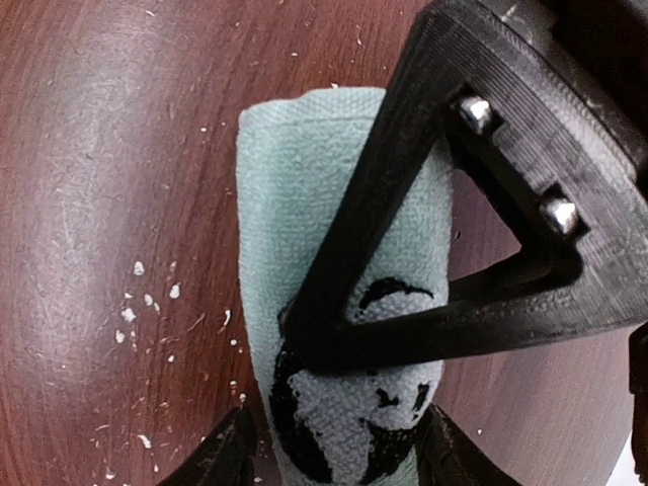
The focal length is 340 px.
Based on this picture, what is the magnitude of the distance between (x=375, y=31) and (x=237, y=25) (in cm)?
5.4

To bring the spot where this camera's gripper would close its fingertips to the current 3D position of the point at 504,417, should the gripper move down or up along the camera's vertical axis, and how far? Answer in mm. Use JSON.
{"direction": "down", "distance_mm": 47}

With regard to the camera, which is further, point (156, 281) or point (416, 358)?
point (156, 281)

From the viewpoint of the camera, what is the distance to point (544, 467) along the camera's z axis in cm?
19.5

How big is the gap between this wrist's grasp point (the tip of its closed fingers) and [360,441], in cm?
2.0

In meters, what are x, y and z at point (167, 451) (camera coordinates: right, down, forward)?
(-0.057, 0.075, 0.097)

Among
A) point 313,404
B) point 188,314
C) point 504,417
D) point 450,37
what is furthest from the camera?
point 504,417

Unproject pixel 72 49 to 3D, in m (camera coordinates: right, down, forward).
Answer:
(-0.084, -0.063, 0.078)

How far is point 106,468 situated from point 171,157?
11.3 cm

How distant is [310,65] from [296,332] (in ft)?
0.29

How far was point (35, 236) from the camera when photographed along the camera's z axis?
7.9 centimetres

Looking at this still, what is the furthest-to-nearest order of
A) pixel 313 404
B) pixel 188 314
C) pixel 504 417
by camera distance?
pixel 504 417
pixel 188 314
pixel 313 404

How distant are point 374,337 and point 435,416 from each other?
34 millimetres

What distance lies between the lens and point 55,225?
0.08 meters

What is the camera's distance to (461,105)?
0.164 feet

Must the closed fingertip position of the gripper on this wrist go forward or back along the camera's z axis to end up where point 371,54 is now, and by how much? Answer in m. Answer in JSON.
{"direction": "forward", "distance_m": 0.025}

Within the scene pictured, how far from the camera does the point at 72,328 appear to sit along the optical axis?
0.09 m

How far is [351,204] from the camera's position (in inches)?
2.61

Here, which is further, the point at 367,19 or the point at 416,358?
the point at 367,19

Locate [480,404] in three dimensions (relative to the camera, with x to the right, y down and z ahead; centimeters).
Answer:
(7.8, 8.4, 15.1)

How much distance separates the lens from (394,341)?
66 mm

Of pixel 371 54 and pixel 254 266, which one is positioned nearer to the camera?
pixel 254 266

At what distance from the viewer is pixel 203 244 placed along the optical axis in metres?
0.10

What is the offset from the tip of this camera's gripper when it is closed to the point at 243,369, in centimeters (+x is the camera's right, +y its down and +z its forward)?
(-3.0, -1.2, 1.4)

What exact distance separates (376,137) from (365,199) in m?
0.01

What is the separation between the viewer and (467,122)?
0.05 metres
